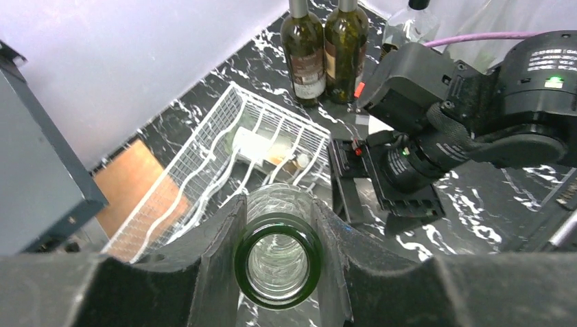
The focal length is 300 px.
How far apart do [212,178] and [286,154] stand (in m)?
0.176

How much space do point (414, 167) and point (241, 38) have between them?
60.8 cm

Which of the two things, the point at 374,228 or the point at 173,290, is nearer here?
the point at 173,290

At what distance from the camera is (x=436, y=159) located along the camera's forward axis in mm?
271

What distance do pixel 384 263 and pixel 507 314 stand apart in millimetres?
39

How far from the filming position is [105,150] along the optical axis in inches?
26.44

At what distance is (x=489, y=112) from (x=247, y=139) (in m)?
0.394

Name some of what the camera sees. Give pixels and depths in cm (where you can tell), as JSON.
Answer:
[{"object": "wine rack", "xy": [224, 160], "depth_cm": 63.2}, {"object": "clear wine bottle", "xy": [275, 199]}]

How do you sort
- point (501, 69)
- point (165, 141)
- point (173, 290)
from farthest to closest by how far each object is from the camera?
point (165, 141) → point (501, 69) → point (173, 290)

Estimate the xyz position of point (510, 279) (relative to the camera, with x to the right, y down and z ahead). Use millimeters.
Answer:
(24, 13, 32)

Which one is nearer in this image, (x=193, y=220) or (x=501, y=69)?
(x=501, y=69)

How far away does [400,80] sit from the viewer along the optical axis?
0.227 meters

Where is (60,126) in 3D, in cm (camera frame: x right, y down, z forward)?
(-44.8, -7.2, 56.8)

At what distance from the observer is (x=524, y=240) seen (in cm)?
50.7

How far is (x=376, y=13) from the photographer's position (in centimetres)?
74.5

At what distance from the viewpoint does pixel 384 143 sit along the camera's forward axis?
1.132 feet

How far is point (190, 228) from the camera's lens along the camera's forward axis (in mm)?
593

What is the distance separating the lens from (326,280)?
9.1 cm
